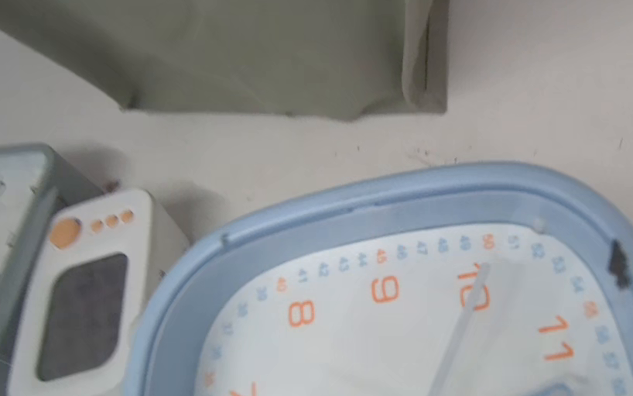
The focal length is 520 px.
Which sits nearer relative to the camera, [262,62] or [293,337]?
[293,337]

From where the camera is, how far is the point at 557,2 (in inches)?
13.33

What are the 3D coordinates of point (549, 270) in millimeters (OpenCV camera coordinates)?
(42, 12, 88)

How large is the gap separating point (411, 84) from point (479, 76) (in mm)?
77

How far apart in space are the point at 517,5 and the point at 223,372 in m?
0.327

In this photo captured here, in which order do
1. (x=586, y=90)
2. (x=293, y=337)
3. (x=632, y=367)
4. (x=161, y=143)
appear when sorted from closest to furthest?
(x=632, y=367), (x=293, y=337), (x=586, y=90), (x=161, y=143)

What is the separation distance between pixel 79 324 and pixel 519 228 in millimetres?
212

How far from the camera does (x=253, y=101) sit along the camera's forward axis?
1.038ft

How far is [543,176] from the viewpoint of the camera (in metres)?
0.089

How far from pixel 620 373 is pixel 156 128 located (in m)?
0.322

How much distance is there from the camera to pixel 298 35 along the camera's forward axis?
0.229 m

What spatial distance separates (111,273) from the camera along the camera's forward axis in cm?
25.2

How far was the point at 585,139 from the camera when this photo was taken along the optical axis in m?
0.274

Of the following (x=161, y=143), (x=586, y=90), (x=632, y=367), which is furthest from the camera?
(x=161, y=143)

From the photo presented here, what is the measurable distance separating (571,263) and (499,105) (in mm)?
231

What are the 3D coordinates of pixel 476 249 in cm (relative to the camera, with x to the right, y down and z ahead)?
(3.1, 0.9, 9.5)

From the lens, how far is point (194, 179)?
0.322 metres

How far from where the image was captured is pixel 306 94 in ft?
0.916

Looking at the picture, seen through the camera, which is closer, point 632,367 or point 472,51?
point 632,367

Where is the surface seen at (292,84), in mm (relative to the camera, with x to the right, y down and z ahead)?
(-10, -54, 272)

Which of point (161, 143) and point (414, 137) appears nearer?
point (414, 137)

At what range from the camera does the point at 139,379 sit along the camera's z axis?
0.312 ft
